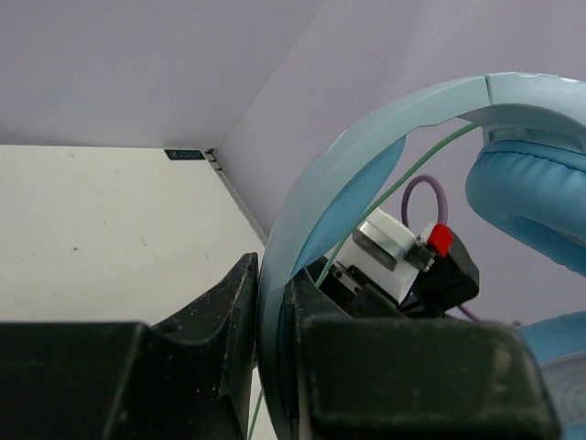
Check if the headband at pixel x=275, y=293 is closer to camera than point x=288, y=28. Return a boolean.

True

Distance from the headband at pixel x=275, y=293 to point x=538, y=198 in m?

About 0.101 m.

Between point x=281, y=288 and point x=457, y=82, how far is it in m?

About 0.085 m.

Find the distance between point x=457, y=82 and the camera. I need it in m.

About 0.112 m.

Looking at this photo, would you say point x=506, y=181 is nearer to the camera than point x=281, y=288? Return a boolean.

False

From this vantage point, how far off is point x=237, y=17 in m?

About 0.648 m.

How far does the camera sit from point x=401, y=121 in m?

About 0.109 m.

How far away does point x=538, y=198 sit from the point where this was shot in m?

About 0.128 m.

